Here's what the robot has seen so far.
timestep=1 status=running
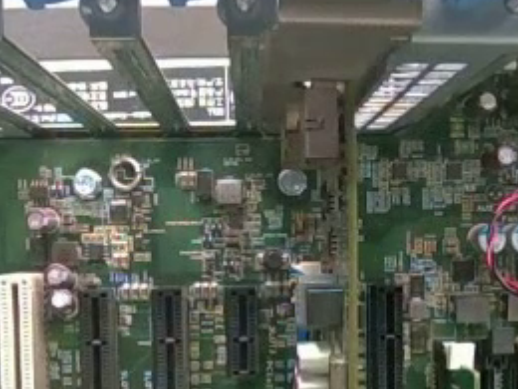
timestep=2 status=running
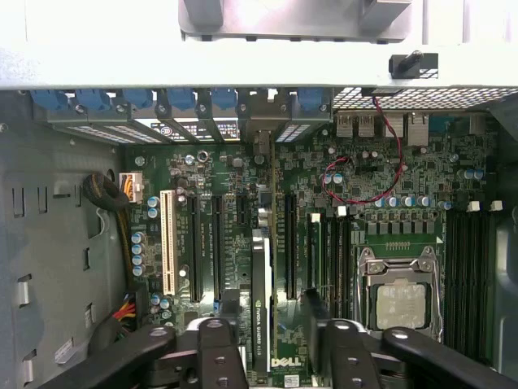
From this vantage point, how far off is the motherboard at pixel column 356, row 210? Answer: approximately 258 millimetres
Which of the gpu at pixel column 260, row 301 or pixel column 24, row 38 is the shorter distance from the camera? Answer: the gpu at pixel column 260, row 301
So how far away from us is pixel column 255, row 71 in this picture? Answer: approximately 120 millimetres
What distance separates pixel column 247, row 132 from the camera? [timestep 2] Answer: approximately 206 millimetres
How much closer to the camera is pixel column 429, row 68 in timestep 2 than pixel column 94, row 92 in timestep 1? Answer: 52 millimetres
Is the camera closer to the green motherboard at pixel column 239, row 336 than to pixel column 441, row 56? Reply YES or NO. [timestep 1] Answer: NO
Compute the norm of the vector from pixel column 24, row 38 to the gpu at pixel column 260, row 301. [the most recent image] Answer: approximately 303 millimetres
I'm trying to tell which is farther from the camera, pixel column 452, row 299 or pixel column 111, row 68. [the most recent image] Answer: pixel column 452, row 299
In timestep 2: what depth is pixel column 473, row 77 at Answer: approximately 126 millimetres
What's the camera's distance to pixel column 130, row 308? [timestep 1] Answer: approximately 224 millimetres
